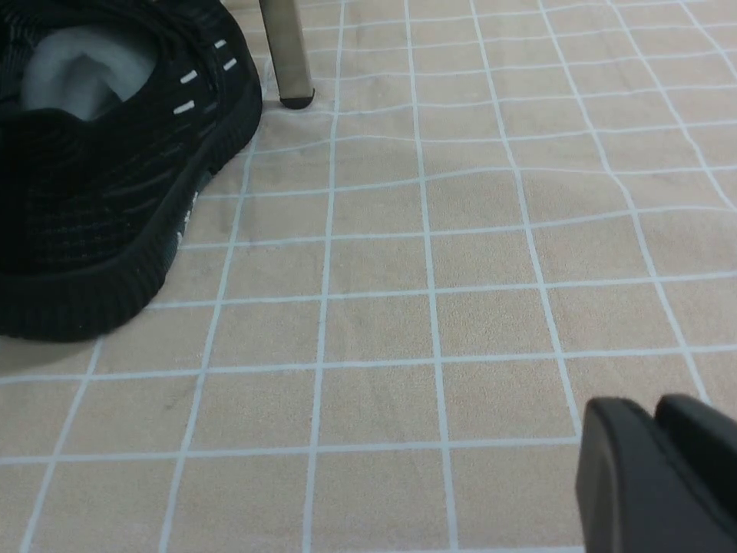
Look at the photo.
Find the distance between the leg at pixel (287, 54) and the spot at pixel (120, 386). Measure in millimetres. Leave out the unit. 196
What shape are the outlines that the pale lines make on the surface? The pale lines form a grid of four-sided shapes, like squares or rectangles.
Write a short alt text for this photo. A black item with a curved rim and a metal post stand on a beige surface with a pale grid, with part of a dark gripper at the lower right.
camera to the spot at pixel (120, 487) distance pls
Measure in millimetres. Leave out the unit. 225
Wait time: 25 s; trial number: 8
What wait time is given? The wait time given is 25 s.
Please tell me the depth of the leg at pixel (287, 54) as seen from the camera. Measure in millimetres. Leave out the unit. 363
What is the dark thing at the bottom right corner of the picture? Part of the gripper
